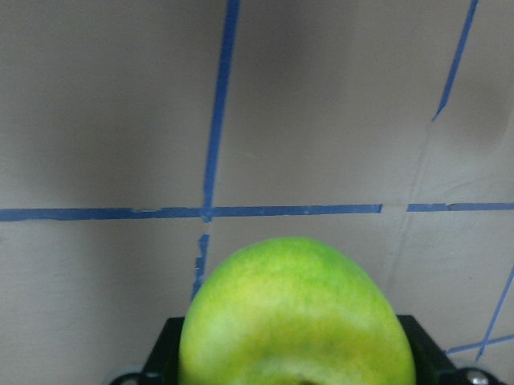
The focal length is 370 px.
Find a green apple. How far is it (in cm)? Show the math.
Pixel: (287, 313)
Edges: (188, 311), (393, 311)
Span in pixels = 393 - 188 = 205 px
True span ≈ 7.2 cm
Depth = focal length · true span / span in pixels = 370 · 7.2 / 205 = 13.0 cm
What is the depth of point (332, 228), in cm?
40.1
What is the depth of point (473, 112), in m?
0.417
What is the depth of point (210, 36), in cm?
28.7
